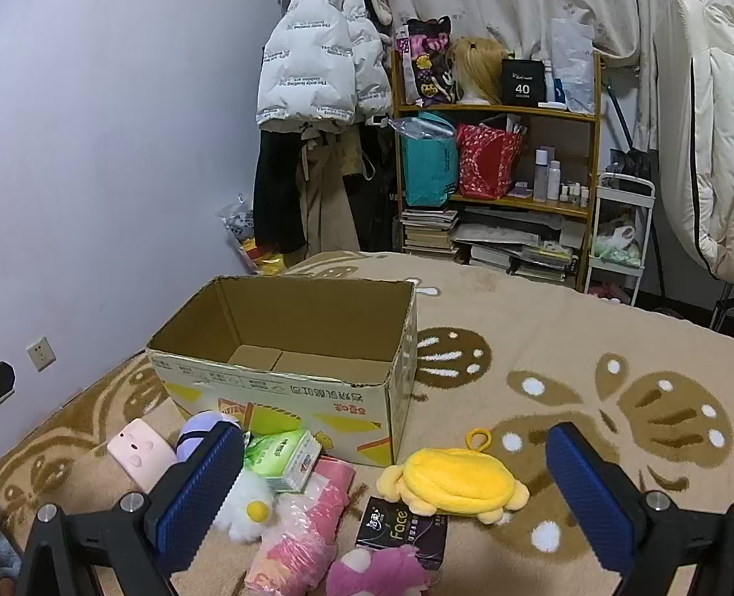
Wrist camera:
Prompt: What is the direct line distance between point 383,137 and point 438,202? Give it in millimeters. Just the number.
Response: 382

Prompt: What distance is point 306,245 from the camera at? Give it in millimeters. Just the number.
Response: 1326

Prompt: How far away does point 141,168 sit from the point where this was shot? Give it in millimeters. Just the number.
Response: 987

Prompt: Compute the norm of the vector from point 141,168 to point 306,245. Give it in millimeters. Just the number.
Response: 687

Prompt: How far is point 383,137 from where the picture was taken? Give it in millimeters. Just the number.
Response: 1313

